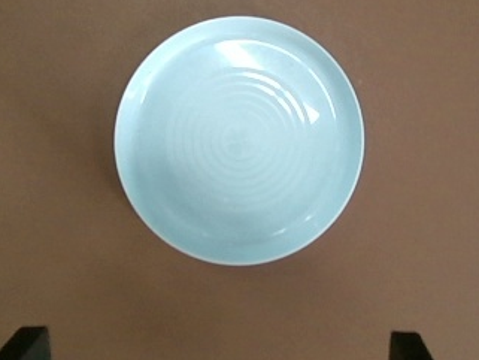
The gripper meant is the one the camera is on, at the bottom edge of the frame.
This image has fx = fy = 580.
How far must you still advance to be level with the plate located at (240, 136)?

11.2 in

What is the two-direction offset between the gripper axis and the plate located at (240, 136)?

left by 0.1 in and up by 1.0 in

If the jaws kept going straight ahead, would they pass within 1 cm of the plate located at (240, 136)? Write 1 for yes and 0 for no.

0

